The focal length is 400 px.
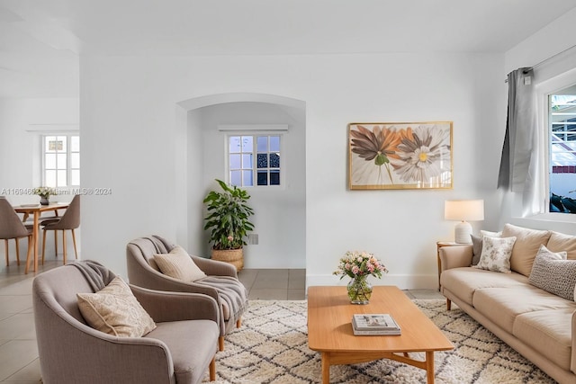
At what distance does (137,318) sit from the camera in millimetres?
2131

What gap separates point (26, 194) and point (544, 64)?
7.49 meters

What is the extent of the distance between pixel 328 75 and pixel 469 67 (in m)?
1.61

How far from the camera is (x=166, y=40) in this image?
409 centimetres

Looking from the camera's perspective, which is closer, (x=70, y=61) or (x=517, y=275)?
(x=517, y=275)

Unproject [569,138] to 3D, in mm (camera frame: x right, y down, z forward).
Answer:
(2694, -509, 3791)

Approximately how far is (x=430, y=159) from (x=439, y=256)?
1.13m

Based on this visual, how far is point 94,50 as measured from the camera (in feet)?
14.4

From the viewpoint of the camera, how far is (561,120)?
3.89 m

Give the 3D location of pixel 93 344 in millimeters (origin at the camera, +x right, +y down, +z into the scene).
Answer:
(-895, 702, 1817)

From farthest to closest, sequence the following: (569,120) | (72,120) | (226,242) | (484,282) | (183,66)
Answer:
(72,120)
(226,242)
(183,66)
(569,120)
(484,282)

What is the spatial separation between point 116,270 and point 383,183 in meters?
3.25

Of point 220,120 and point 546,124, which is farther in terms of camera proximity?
point 220,120

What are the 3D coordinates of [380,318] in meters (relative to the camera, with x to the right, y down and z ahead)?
(0.56, 0.77, 2.41)

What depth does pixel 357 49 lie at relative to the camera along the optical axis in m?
4.38

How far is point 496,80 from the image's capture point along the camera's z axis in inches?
178

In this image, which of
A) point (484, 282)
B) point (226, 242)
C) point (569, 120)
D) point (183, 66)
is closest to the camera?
point (484, 282)

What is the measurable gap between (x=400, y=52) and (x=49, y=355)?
14.0 feet

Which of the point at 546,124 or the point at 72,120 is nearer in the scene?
the point at 546,124

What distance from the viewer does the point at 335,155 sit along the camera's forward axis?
14.9 ft

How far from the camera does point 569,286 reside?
8.91 ft

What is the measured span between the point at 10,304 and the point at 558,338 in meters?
4.79

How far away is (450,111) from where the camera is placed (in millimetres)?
4516
